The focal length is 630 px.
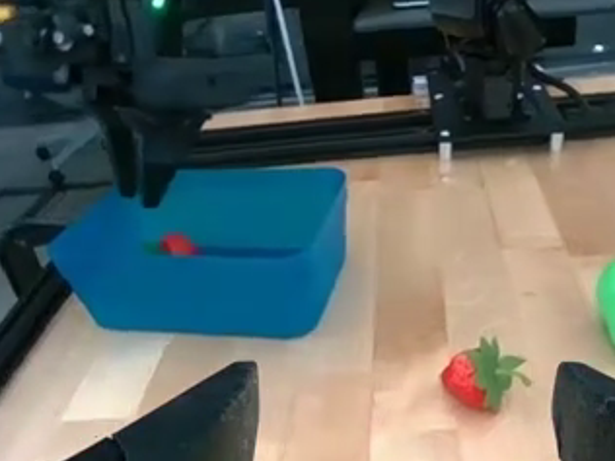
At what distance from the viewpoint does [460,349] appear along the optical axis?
0.378 metres

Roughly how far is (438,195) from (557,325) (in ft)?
0.646

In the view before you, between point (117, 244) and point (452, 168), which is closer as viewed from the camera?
point (117, 244)

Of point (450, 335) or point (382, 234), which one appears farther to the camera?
point (382, 234)

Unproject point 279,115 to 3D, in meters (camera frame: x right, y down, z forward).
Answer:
(-0.032, -0.134, 0.763)

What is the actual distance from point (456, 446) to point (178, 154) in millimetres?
263

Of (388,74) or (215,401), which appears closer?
(215,401)

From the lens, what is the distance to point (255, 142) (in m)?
0.686

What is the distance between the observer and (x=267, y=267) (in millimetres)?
382

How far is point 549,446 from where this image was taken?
0.998 feet

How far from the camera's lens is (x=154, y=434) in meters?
0.074

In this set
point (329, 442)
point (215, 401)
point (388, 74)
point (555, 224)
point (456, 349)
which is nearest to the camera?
point (215, 401)

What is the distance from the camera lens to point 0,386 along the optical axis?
1.361 ft

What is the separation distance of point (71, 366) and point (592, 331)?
33.7cm

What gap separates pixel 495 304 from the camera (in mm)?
410

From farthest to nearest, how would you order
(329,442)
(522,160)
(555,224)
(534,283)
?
(522,160), (555,224), (534,283), (329,442)

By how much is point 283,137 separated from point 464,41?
0.210 m

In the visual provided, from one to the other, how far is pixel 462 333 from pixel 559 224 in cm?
15.2

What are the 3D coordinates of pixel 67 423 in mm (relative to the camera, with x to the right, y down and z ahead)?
(-143, 115, 377)

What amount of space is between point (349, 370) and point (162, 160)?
0.191 meters

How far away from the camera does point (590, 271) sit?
0.425 meters

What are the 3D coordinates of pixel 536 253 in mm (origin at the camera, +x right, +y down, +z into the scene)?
(168, 17, 452)

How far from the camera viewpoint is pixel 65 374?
1.373 ft
